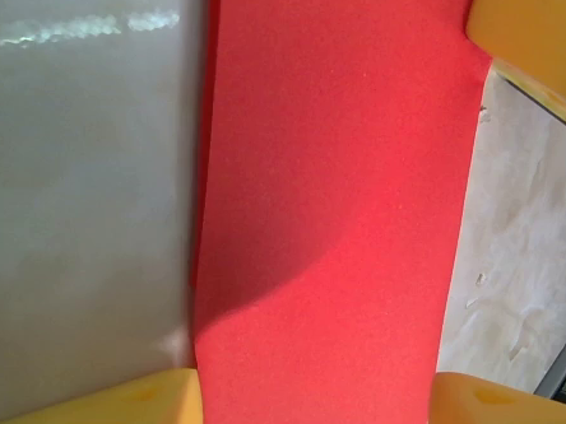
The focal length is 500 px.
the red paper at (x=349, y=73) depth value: 0.103m
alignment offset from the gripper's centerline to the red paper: right by 0.007m and up by 0.052m
